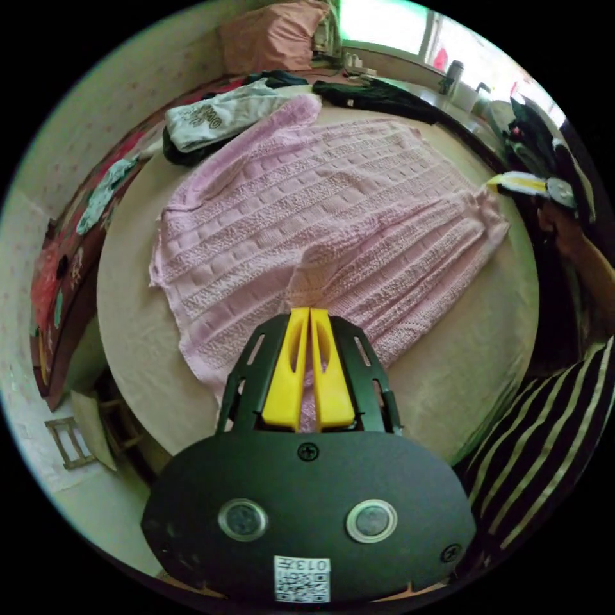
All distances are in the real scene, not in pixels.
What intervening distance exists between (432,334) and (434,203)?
0.581 feet

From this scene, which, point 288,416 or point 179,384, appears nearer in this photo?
point 288,416

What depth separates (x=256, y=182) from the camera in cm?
20.2

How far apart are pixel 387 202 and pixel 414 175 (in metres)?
0.097

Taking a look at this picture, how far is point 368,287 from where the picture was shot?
16.5 cm

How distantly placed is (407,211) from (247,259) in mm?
200

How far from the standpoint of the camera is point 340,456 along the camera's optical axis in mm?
44

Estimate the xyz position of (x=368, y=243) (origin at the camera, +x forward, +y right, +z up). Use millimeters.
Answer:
(171, 59, 70)

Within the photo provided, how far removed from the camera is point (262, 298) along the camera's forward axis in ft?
0.587

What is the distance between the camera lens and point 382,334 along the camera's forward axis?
0.538ft

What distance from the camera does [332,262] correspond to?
0.157m

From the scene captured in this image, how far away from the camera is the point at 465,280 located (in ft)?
0.568

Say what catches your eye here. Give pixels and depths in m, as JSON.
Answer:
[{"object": "round bench", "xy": [448, 378], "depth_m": 0.173}, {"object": "sweater", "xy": [332, 212], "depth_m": 0.194}]

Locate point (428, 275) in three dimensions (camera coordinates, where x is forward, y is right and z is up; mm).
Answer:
(172, 130, 41)

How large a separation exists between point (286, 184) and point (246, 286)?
0.147 meters

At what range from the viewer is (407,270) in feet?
0.549

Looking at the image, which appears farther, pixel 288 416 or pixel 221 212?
pixel 221 212
